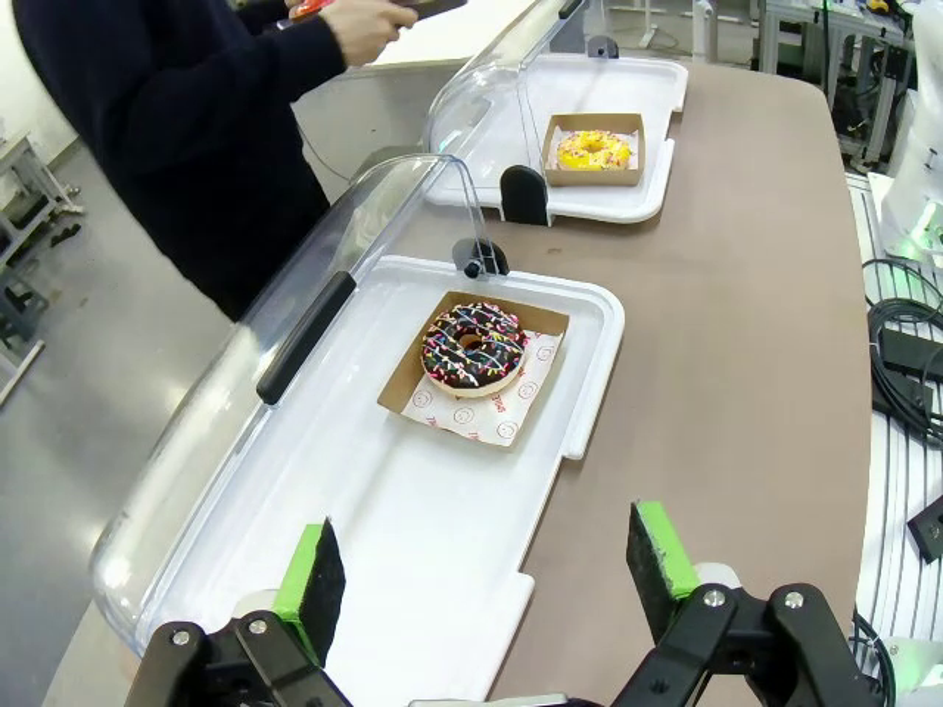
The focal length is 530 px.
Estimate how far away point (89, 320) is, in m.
2.264
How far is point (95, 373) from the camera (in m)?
2.023
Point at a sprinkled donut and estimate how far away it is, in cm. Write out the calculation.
Pixel: (473, 346)
Opposite edges: (430, 328), (517, 372)
Span in the image = √((517 − 430)² + (372 − 328)²) = 97 px
True span ≈ 9.1 cm
Distance from the camera = focal length × true span ÷ span in the image = 530 × 9.1 ÷ 97 = 49.7 cm
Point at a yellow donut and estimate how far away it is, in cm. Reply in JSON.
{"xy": [591, 150], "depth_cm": 63.9}
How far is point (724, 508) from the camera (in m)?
0.378
